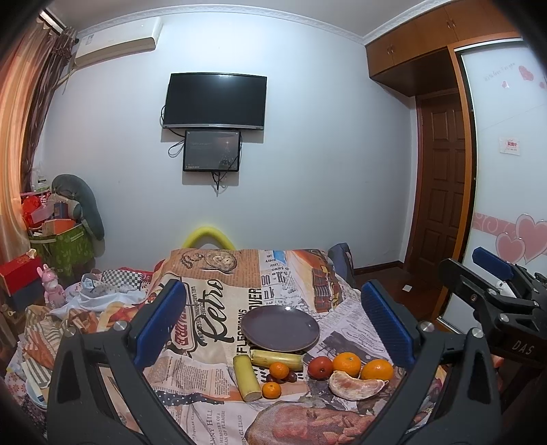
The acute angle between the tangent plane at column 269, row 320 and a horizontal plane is 6 deg.
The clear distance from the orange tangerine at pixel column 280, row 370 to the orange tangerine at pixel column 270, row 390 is 0.020 metres.
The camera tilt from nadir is 78 deg.
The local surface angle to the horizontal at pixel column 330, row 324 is 0 deg.
